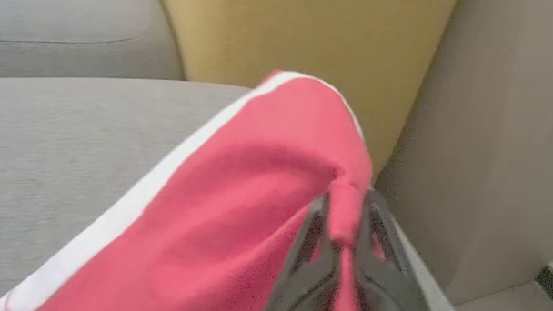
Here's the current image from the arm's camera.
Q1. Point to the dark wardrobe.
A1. Not in view

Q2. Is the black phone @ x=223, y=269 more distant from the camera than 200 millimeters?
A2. Not in the image

